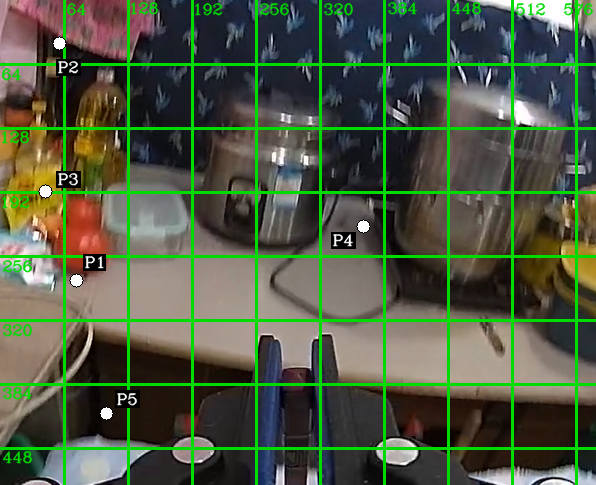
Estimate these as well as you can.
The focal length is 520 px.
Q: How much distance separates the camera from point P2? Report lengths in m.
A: 1.007 m from the camera.
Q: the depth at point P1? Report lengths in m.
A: Roughly 0.759 m.
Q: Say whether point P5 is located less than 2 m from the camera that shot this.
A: Yep
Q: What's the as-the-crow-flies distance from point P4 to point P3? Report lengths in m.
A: That's roughly 0.678 m.
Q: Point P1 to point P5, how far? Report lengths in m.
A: Roughly 0.301 m.
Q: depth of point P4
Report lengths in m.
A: It's about 1.159 m away.
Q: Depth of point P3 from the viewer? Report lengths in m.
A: 0.803 m or so.
